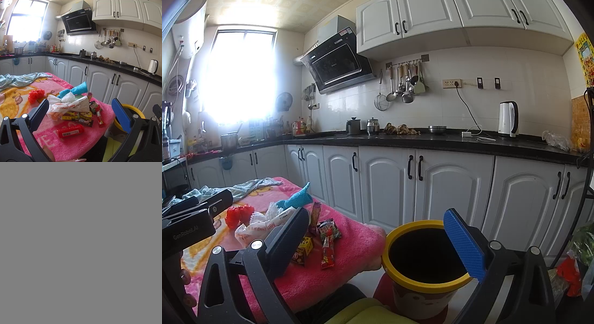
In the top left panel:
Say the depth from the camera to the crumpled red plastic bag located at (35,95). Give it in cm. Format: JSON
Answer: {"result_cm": 32.4}
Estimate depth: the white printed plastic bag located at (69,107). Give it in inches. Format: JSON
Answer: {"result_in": 11.1}
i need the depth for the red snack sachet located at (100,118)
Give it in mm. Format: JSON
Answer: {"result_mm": 292}
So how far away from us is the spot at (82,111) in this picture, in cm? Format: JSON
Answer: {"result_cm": 29.6}
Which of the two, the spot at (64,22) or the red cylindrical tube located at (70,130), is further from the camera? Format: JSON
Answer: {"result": "spot at (64,22)"}
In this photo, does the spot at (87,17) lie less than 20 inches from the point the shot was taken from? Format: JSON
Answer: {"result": false}
